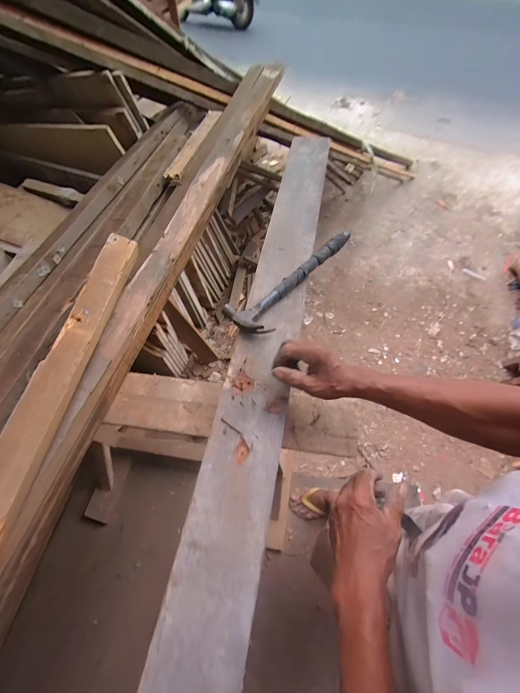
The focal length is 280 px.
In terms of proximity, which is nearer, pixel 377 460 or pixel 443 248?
pixel 377 460

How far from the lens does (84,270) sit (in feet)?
2.032

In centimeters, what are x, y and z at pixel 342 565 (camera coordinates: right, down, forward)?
(9.7, 25.7, 32.7)

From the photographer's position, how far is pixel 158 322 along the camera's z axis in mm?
1139

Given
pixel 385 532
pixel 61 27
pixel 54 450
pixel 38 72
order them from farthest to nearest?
1. pixel 38 72
2. pixel 61 27
3. pixel 54 450
4. pixel 385 532

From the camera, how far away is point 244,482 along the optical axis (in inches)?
16.38

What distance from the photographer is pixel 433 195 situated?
1.775m

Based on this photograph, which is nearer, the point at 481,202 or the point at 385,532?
the point at 385,532

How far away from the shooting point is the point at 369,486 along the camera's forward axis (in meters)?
0.369

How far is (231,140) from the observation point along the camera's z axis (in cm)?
81.7

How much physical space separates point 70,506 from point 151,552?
0.399 m

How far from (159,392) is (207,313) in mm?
1080

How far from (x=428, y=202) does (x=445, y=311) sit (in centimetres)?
79.4

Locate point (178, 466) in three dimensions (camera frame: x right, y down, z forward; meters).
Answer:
(-0.347, 0.508, 1.182)

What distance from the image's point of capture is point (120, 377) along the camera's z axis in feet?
1.827

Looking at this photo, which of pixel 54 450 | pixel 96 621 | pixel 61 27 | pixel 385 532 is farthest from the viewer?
pixel 96 621

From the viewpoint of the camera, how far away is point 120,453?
45.91 inches

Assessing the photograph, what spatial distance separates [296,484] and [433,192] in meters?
1.932

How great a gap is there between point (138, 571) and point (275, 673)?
569 millimetres

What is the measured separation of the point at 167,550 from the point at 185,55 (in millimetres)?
1744

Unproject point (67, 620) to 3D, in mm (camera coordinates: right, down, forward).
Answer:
(-685, 976, 993)

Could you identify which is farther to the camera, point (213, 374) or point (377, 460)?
point (213, 374)

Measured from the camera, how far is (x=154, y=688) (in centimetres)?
31.9
